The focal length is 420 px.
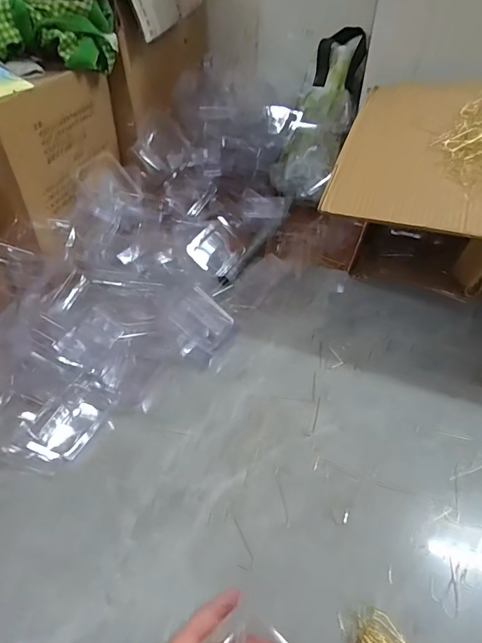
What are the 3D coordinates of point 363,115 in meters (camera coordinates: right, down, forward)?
(0.184, -0.310, 0.631)

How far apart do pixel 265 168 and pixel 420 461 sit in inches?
23.55

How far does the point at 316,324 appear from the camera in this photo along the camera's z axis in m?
0.609

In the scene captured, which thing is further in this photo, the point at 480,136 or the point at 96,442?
the point at 480,136

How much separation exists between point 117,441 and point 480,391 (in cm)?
44.2

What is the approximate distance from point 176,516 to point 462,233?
42.5 centimetres

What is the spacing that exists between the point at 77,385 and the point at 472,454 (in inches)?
18.05

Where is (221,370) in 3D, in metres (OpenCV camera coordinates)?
(-0.025, 0.062, 0.537)

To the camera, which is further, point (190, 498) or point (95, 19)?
point (95, 19)

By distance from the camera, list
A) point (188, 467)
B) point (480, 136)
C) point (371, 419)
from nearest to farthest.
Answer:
point (188, 467)
point (371, 419)
point (480, 136)

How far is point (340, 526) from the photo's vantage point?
1.315 ft

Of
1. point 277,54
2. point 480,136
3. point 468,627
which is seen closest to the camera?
point 468,627

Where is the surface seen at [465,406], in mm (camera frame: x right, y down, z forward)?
(268, 102, 501)

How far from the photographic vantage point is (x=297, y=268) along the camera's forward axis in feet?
2.259

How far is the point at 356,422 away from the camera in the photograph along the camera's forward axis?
0.483 meters

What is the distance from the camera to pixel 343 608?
348 mm

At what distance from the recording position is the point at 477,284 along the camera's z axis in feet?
2.158

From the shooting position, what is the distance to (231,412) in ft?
1.616

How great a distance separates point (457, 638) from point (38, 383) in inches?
18.91

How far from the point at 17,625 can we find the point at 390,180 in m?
0.591

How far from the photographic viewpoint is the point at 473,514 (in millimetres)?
411

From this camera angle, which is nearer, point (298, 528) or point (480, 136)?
point (298, 528)

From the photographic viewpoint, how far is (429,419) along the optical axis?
0.486 m
